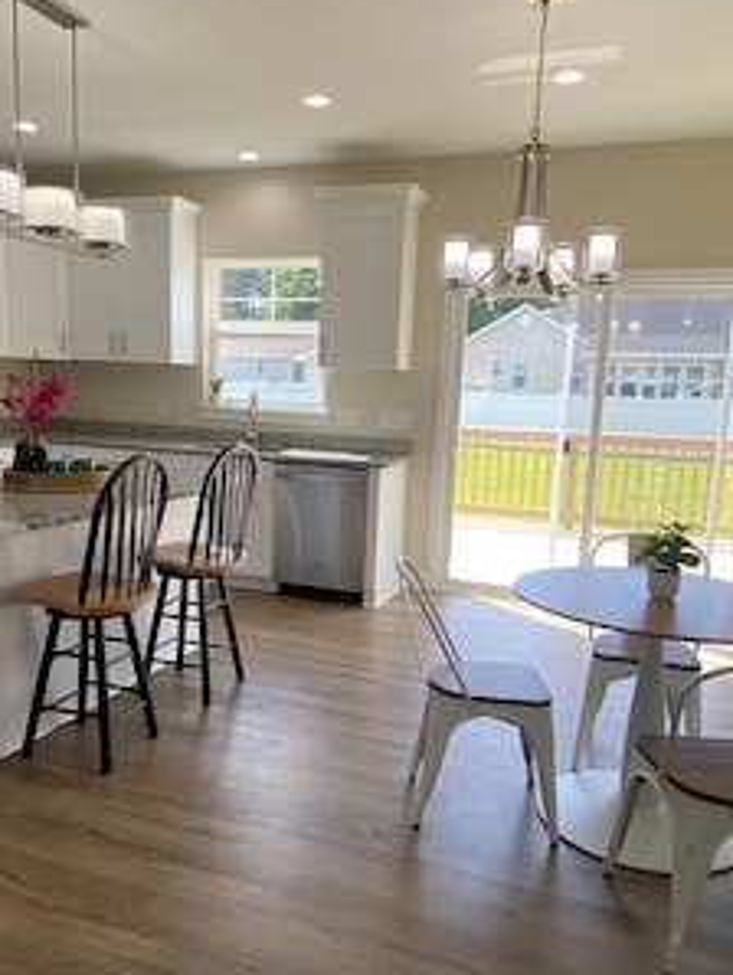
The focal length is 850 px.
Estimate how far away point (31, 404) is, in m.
3.300
